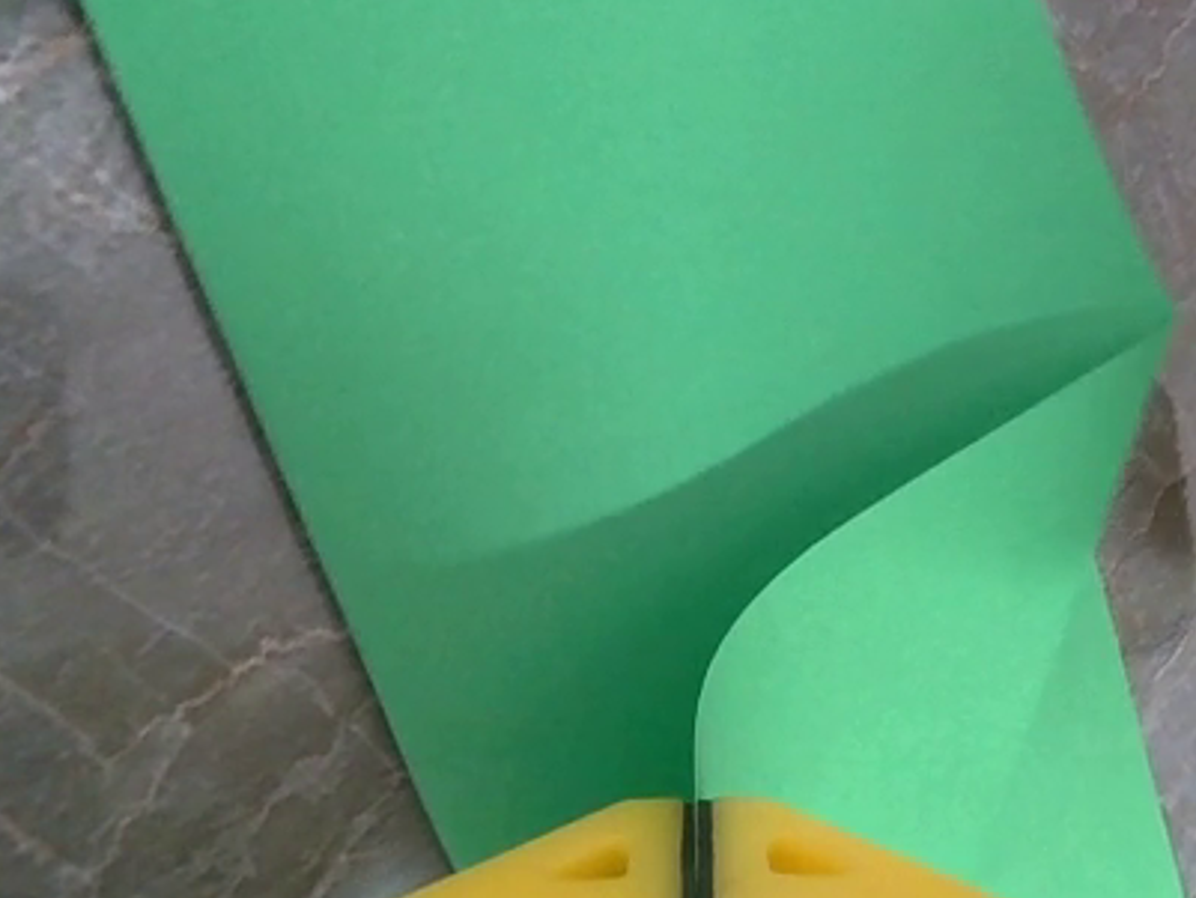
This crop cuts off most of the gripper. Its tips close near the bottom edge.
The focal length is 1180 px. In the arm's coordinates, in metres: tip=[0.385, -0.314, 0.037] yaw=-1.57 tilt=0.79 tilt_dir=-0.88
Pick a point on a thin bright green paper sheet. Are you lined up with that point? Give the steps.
Thin bright green paper sheet: pixel (624, 153)
Spot straight below the gripper: (566, 798)
Gap right in the picture ≈ 0.006 m
Gap up in the picture ≈ 0.061 m
Picture right, in the arm's axes = (cos(yaw), sin(yaw)) = (cos(-1.57), sin(-1.57)) = (0.001, -1.000)
Picture up, in the arm's axes = (-sin(yaw), cos(yaw)) = (1.000, 0.001)
Move = gap right × picture right + gap up × picture up = 0.006 × (0.001, -1.000) + 0.061 × (1.000, 0.001) = (0.061, -0.006) m
New position = tip + move = (0.385, -0.314) + (0.061, -0.006) = (0.446, -0.320) m
Length of the move = √(0.061² + (-0.006)²) = 0.061 m
Lined up (within 0.02 m)? 0.061 ≥ 0.02, so no
